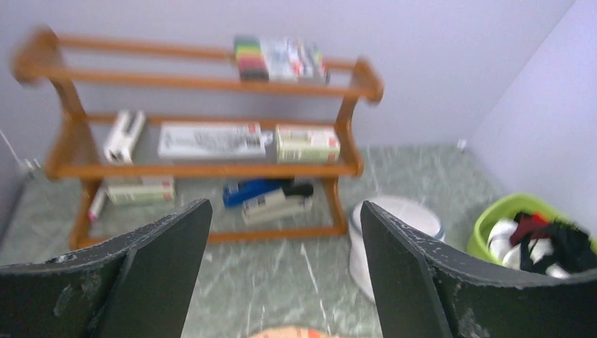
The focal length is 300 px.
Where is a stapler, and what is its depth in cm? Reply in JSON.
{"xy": [284, 202], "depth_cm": 60.3}
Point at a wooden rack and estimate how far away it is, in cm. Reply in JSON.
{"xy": [73, 161], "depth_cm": 45.0}
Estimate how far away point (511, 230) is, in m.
0.669
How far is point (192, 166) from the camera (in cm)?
48.4
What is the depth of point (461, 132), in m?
0.944
